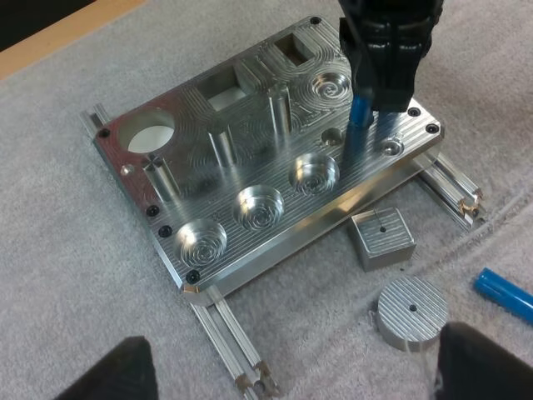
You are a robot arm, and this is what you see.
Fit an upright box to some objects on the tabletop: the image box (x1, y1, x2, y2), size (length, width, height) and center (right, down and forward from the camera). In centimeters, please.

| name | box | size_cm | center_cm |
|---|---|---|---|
| round metal disc | [376, 277, 447, 352] | [5.0, 4.7, 2.8] | [10.7, 8.7, 37.8] |
| metal square block | [350, 208, 416, 272] | [4.3, 4.1, 2.9] | [9.2, 3.4, 41.1] |
| metal peg board | [95, 18, 442, 305] | [23.8, 18.4, 10.0] | [-0.3, -4.9, 43.1] |

